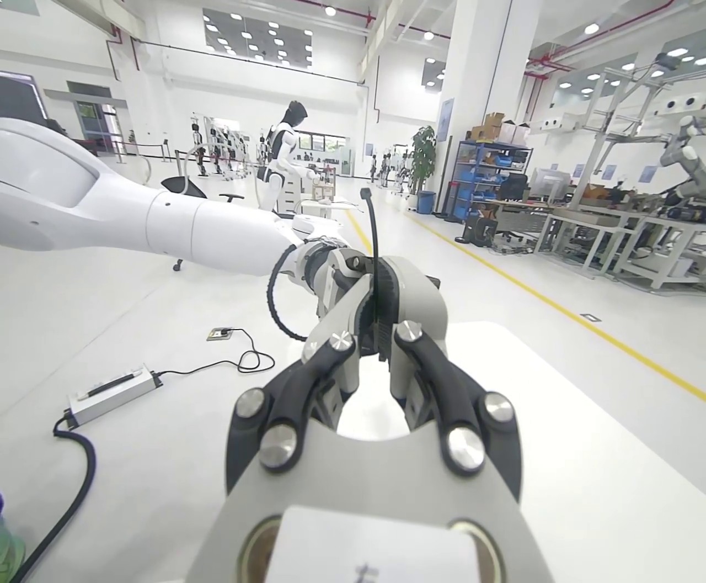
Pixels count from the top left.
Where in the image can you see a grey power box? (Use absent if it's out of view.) (111,392)
